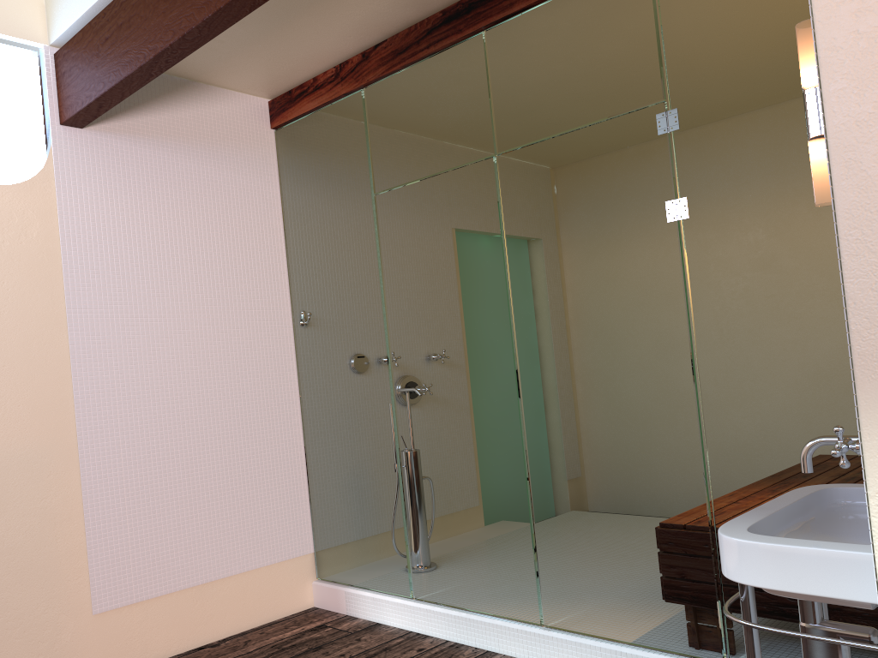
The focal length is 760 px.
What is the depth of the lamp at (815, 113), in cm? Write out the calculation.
Endpoints: (803, 21), (823, 206)
True size: about 33.2 cm
Size in pixels = sqrt((823 - 803)^2 + (206 - 21)^2) = 186 px
Depth = focal length * true size / size in pixels = 760 * 33.2 / 186 = 135.7 cm
